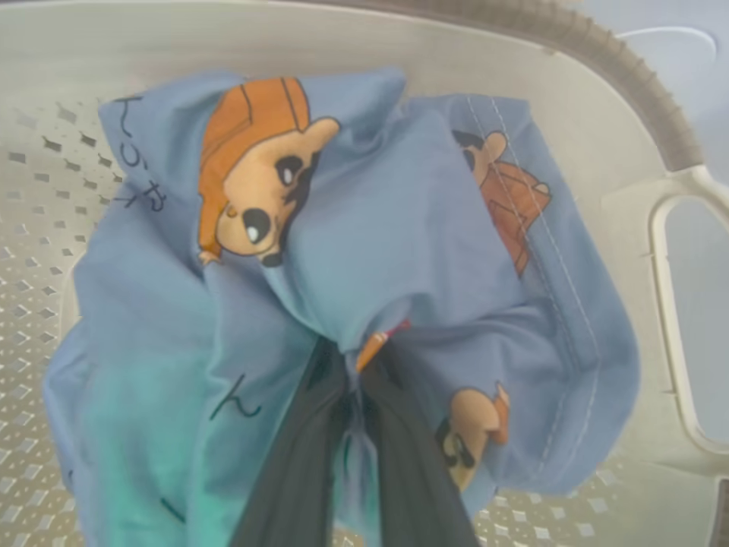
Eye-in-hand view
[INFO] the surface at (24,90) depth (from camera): 4.1 inches
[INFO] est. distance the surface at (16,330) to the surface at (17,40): 4.4 inches
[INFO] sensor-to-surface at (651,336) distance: 5.6 inches
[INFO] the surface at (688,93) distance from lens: 7.8 inches
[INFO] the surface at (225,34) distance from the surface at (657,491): 8.7 inches
